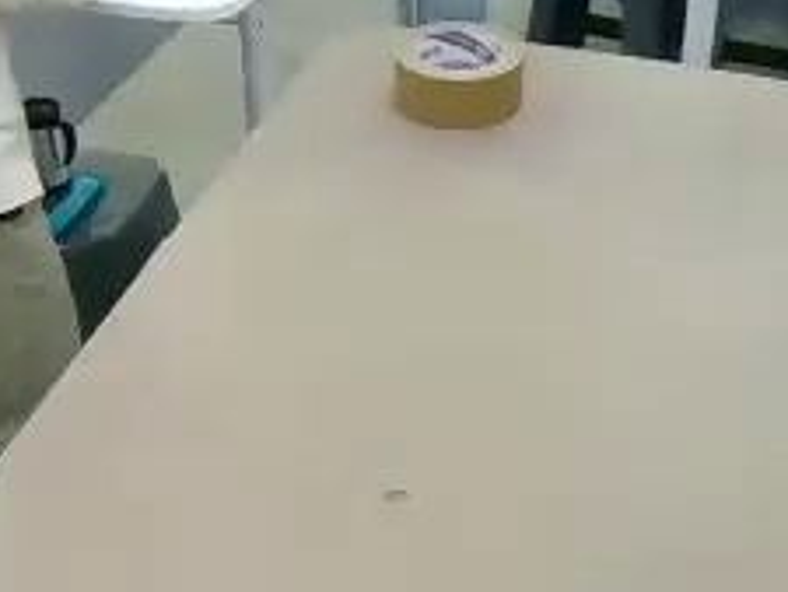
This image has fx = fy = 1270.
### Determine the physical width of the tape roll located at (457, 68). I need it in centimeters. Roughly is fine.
11

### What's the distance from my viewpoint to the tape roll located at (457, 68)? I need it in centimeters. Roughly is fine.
105

